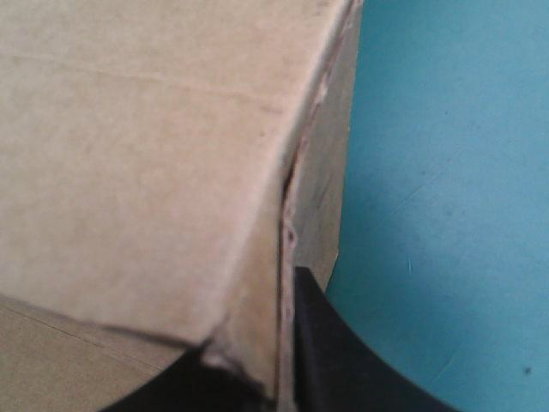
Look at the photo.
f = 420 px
Which is the closer of the two, the surface at [339, 399] or the surface at [506, 177]? Return JSON.
Answer:
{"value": "surface at [339, 399]"}
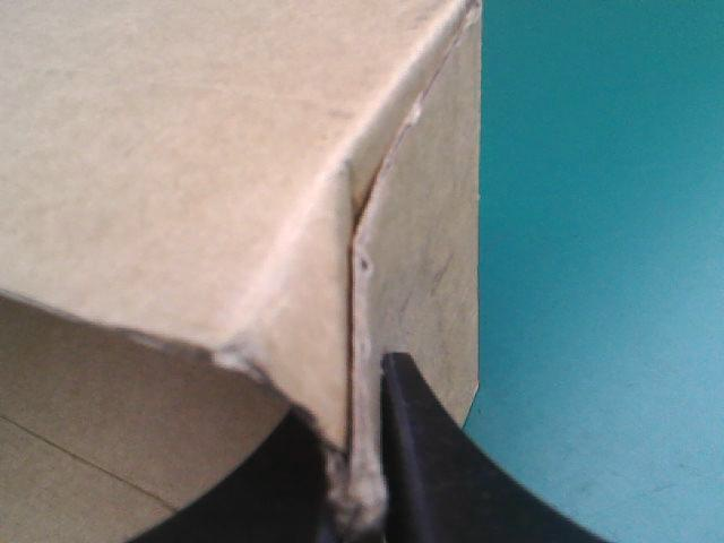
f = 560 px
Which is the closer of the two, the surface at [649, 205] or the surface at [708, 41]? Return JSON.
Answer:
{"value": "surface at [649, 205]"}
